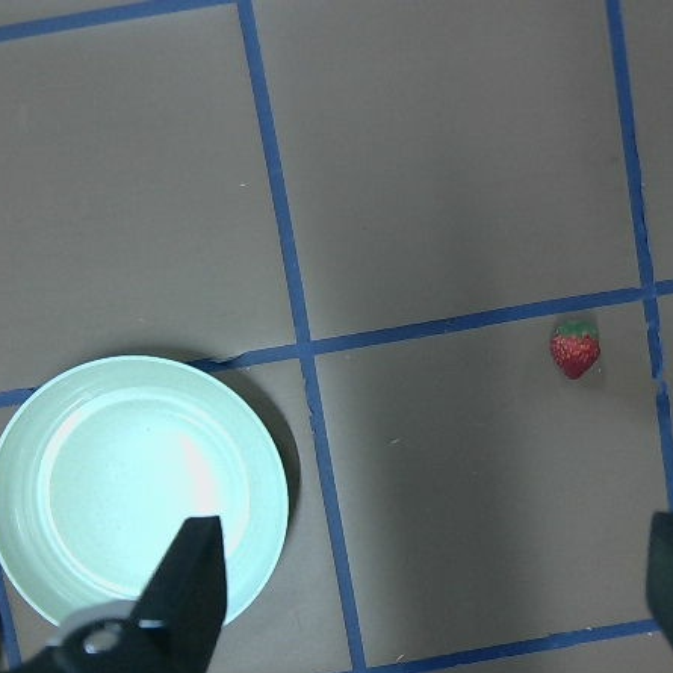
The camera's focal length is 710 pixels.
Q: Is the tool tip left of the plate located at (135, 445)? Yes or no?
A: no
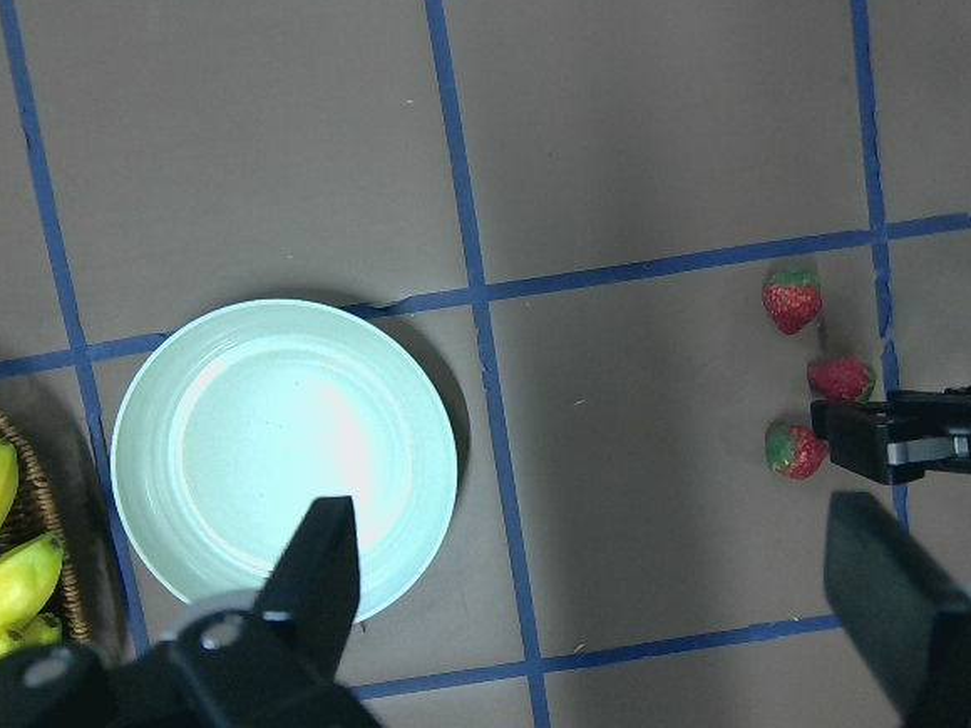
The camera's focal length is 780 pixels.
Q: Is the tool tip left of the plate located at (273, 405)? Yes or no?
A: no
